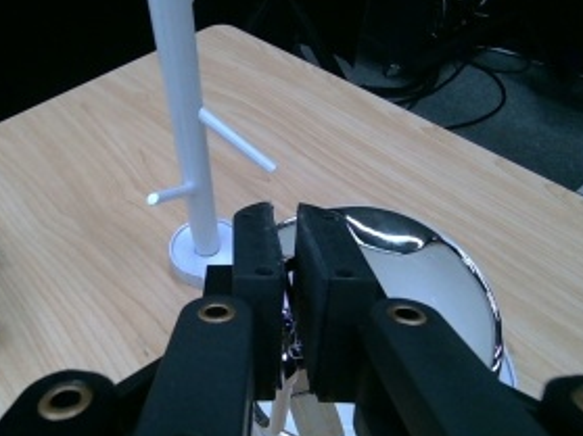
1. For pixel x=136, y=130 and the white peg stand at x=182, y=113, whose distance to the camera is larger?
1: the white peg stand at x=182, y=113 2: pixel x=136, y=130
2
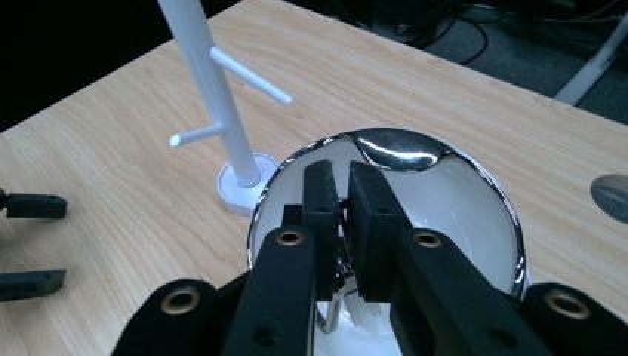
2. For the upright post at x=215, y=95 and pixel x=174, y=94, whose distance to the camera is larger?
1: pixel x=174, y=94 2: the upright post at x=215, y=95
1
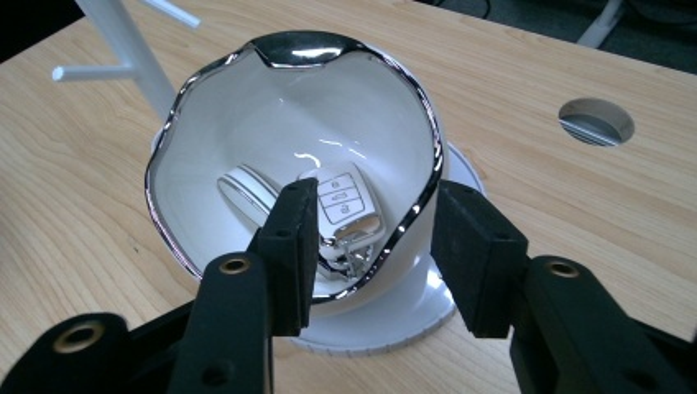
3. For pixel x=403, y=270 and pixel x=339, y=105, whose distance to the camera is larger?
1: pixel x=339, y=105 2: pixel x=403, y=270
1
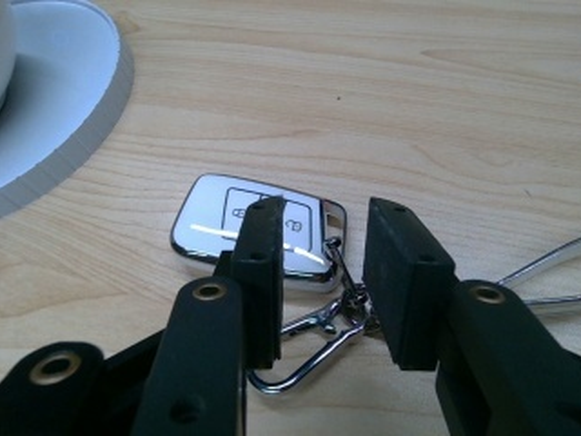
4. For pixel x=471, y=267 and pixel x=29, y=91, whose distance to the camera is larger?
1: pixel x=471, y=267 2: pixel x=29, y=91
2
